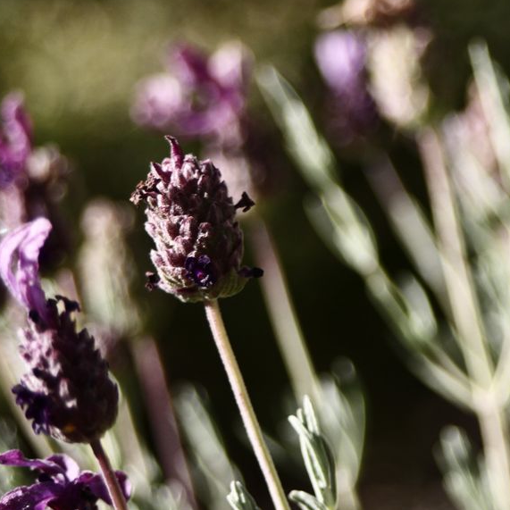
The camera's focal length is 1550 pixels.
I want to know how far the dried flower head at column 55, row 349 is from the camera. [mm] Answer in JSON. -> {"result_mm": 259}
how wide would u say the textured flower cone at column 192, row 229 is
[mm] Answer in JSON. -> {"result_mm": 17}
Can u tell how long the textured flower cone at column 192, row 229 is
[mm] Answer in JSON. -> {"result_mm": 27}
